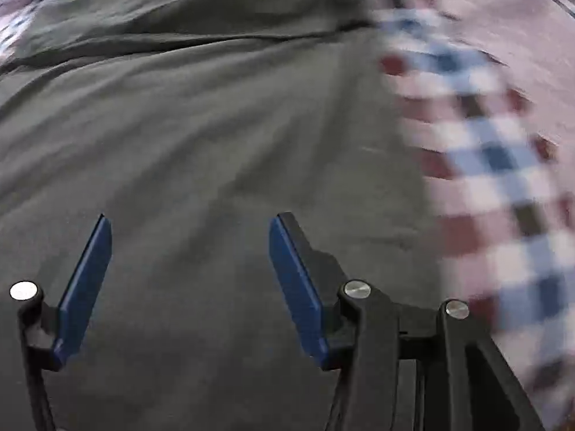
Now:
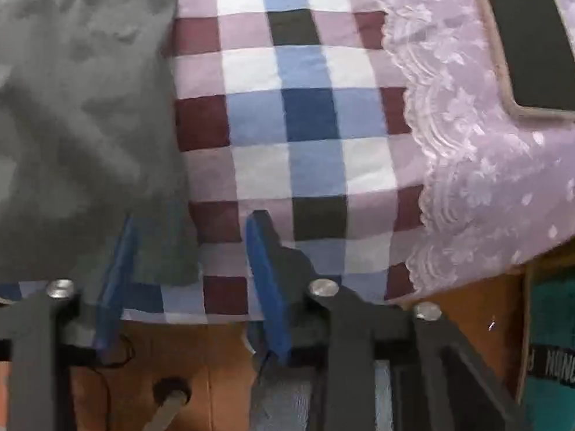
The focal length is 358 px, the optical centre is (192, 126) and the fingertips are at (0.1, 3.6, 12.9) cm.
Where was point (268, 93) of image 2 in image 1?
[519, 284]
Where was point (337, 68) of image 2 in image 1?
[558, 252]
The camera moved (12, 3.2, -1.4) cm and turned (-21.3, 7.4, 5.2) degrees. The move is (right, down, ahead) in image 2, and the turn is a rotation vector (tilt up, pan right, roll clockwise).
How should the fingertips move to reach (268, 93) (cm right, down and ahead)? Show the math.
Match in image 1: (519, 284)
Lens distortion: too large to triangulate
Depth by eye ≈ 16.0 cm
Right of the camera = (x - centre x) · depth / focal length = (268 - 192) · 16.0 / 358 = 3.4 cm
Down from the camera = (y - centre y) · depth / focal length = (93 - 126) · 16.0 / 358 = -1.5 cm
Offset = (right, down, depth) - fingertips = (3.4, -1.5, 16.0) - (0.1, 3.6, 12.9) = (3.3, -5.1, 3.1) cm
Between the fingers? no
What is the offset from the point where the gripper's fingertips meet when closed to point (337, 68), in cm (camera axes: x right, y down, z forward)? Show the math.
Match in image 1: (558, 252)
Lens distortion: too large to triangulate
Depth by eye ≈ 16.1 cm
Right of the camera ≈ 7.0 cm
Down from the camera ≈ -2.8 cm
Offset = (right, down, depth) - fingertips = (7.0, -2.8, 16.1) - (0.1, 3.6, 12.9) = (6.9, -6.4, 3.2) cm
Between the fingers? no
